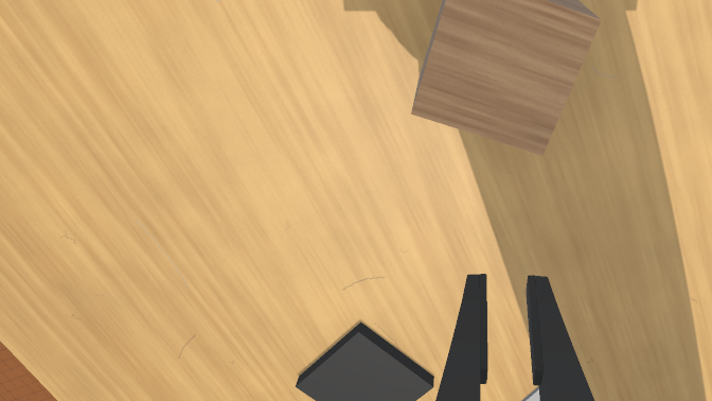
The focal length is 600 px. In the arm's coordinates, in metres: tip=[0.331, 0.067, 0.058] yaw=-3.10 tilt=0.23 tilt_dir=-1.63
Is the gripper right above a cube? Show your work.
Cube: pixel (503, 57)
Where the gripper would land: (484, 110)
Gap right in the image ≈ 0.003 m
Gap up in the image ≈ 0.035 m
Image right, in the arm's axes = (cos(yaw), sin(yaw)) = (cos(-3.10), sin(-3.10)) = (-0.999, -0.042)
Image up, in the arm's axes = (-sin(yaw), cos(yaw)) = (0.042, -0.999)
Move = gap right · image right + gap up · image up = 0.003 · (-0.999, -0.042) + 0.035 · (0.042, -0.999) = (-0.002, -0.035) m
Goal = tip + move = (0.331, 0.067) + (-0.002, -0.035) = (0.329, 0.032) m
Length of the move = √((-0.002)² + (-0.035)²) = 0.035 m
Lined up (within 0.02 m)? 0.035 ≥ 0.02, so no
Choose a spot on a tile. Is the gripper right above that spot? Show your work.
Tile: pixel (365, 380)
Where the gripper would land: (484, 110)
Gap right in the image ≈ -0.060 m
Gap up in the image ≈ -0.150 m
Image right, in the arm's axes = (cos(yaw), sin(yaw)) = (cos(-3.10), sin(-3.10)) = (-0.999, -0.042)
Image up, in the arm's axes = (-sin(yaw), cos(yaw)) = (0.042, -0.999)
Move = gap right · image right + gap up · image up = -0.060 · (-0.999, -0.042) + (-0.150) · (0.042, -0.999) = (0.054, 0.152) m
Goal = tip + move = (0.331, 0.067) + (0.054, 0.152) = (0.385, 0.219) m
Length of the move = √(0.054² + 0.152²) = 0.161 m
Lined up (within 0.02 m)? 0.161 ≥ 0.02, so no
